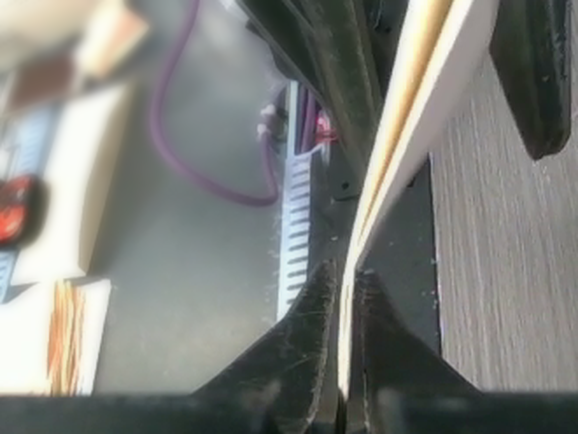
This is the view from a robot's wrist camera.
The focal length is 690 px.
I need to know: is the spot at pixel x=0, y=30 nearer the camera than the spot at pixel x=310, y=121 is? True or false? False.
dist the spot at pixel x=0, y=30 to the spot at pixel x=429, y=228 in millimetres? About 617 mm.
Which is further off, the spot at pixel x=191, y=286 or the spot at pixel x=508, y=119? The spot at pixel x=191, y=286.
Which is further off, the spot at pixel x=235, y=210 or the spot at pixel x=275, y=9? The spot at pixel x=235, y=210.
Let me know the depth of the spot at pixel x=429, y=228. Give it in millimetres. About 476 mm.
